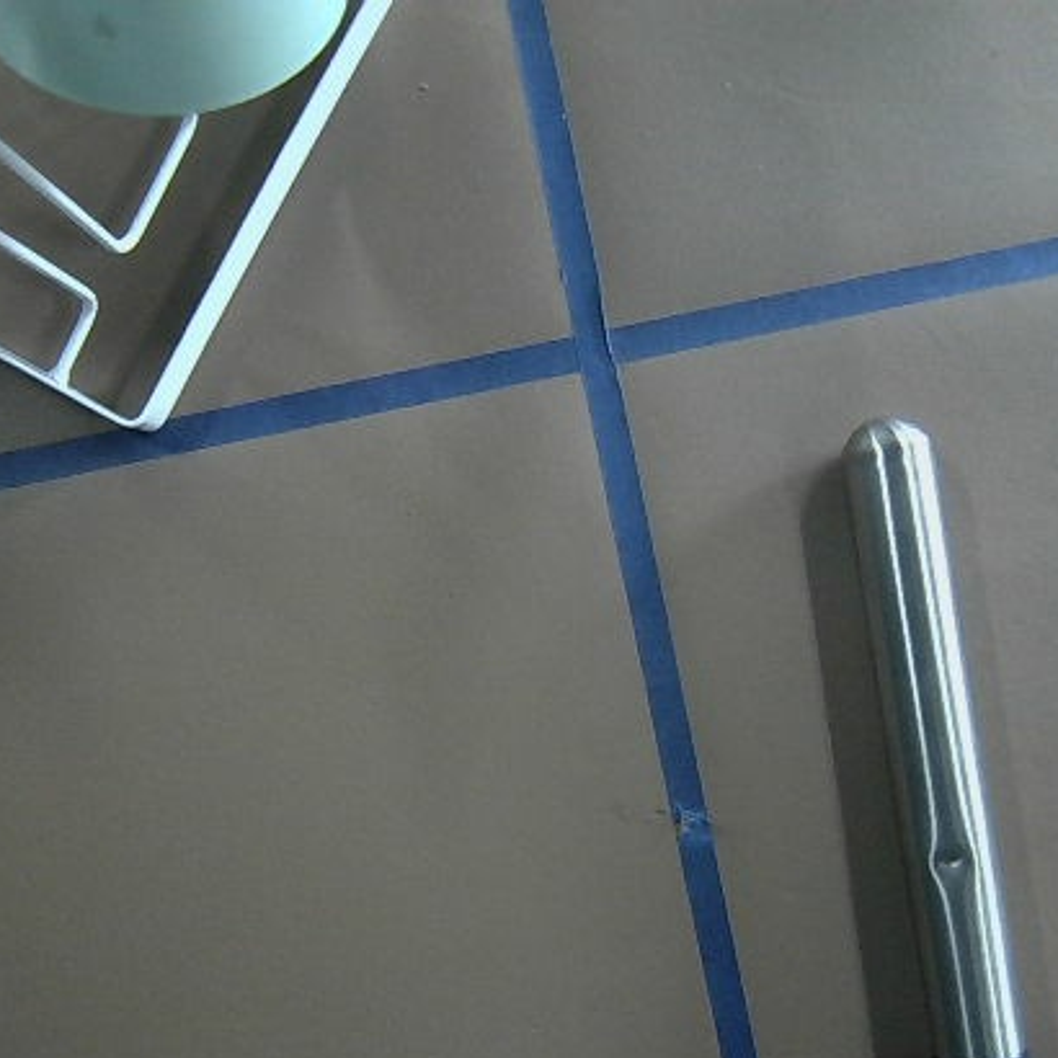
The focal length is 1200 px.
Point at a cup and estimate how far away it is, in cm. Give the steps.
Pixel: (148, 58)
Endpoints: (1, 58), (313, 58)
Apparent size = 313 − 1 = 312 px
Physical size ≈ 5.9 cm
Depth = focal length × physical size ÷ apparent size = 1200 × 5.9 ÷ 312 = 22.7 cm
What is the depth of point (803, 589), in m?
0.334
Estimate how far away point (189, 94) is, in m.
0.233
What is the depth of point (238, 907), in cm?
33.6
